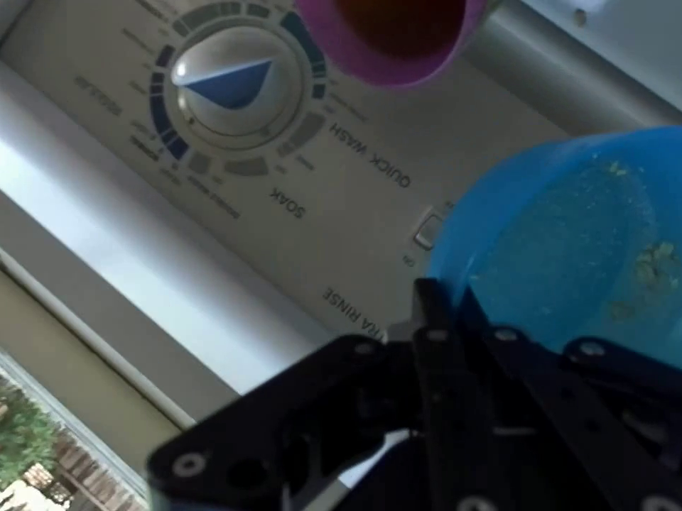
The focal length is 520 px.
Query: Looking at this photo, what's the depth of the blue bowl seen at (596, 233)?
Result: Estimated at 19 cm.
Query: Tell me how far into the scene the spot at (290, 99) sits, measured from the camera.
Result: It's 26 cm away.
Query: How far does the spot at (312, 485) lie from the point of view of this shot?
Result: Its depth is about 11 cm.
